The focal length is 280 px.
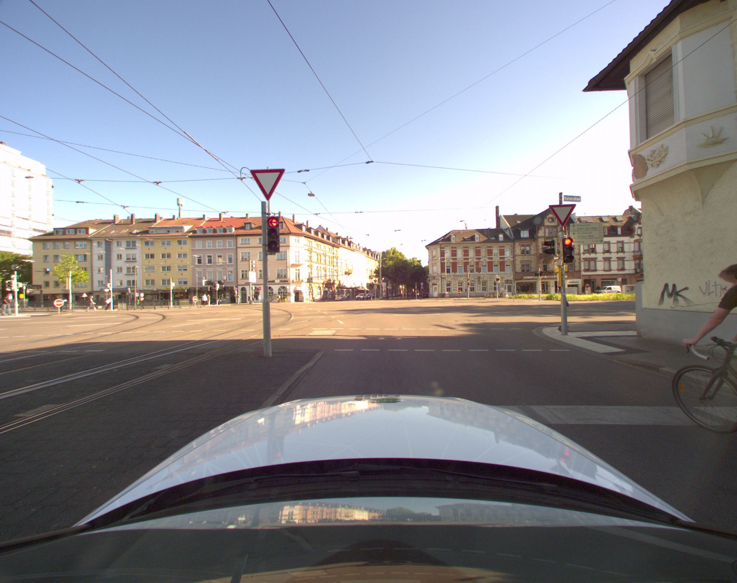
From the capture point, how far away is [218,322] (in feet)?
46.2

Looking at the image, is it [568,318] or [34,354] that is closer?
[34,354]

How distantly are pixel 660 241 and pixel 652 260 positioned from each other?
1.65 ft

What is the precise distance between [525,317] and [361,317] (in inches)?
338

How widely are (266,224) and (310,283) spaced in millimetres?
53182

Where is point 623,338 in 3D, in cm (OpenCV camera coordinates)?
(706, 134, 779)

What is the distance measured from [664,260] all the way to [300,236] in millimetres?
58018

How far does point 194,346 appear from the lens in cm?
786

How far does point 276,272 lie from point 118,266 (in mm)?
33817

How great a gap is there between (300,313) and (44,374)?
14151 millimetres

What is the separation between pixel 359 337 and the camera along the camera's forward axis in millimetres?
8793

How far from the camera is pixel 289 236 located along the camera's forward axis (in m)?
58.1

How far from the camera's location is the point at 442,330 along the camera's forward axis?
1022 cm

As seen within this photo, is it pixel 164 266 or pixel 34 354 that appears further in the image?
pixel 164 266

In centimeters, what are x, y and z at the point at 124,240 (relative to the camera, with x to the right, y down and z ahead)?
(-5303, -1027, 5865)

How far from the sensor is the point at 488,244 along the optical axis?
57.4m

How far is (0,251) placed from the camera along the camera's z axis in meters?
72.1

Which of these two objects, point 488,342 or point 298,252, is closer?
point 488,342

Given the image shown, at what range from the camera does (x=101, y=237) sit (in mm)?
57783

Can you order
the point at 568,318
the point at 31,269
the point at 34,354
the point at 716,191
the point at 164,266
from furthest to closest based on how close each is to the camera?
the point at 31,269, the point at 164,266, the point at 568,318, the point at 34,354, the point at 716,191

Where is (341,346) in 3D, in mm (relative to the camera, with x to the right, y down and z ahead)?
(-879, 1520, 7475)

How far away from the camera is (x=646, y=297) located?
744 cm

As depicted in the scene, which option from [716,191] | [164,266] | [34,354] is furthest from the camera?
[164,266]
